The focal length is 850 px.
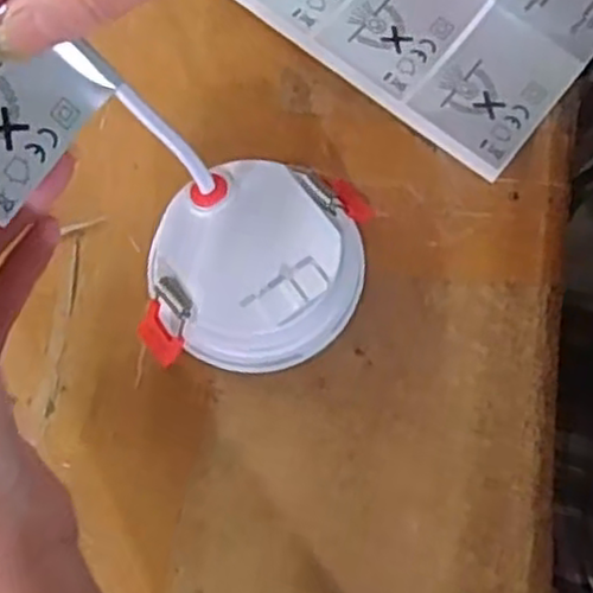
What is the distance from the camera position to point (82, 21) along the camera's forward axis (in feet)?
0.730

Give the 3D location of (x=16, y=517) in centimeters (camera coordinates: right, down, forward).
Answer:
(-6.3, 5.0, 19.3)

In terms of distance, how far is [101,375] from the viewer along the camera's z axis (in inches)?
11.53

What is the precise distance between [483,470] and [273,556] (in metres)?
0.075

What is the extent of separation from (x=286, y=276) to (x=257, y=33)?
107 millimetres

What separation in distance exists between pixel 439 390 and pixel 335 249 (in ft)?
0.211

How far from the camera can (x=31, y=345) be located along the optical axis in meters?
0.293

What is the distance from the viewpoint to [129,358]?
11.58 inches

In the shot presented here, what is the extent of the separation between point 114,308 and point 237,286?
0.053 m

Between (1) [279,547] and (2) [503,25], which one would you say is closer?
(1) [279,547]

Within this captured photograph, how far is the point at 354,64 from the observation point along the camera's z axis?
0.311m

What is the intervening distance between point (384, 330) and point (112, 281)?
0.097 meters

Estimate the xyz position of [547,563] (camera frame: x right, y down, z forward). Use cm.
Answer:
(8.1, 8.6, 29.4)

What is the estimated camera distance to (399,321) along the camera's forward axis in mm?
300

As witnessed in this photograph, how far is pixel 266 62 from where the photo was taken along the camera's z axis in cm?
31.8

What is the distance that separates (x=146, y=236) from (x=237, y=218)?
0.144 ft

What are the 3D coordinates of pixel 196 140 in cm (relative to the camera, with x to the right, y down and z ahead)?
(-3.7, -5.8, 31.1)

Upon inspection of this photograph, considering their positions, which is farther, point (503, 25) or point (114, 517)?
point (503, 25)

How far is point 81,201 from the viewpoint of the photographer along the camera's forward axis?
0.994 feet

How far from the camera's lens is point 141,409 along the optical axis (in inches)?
11.52
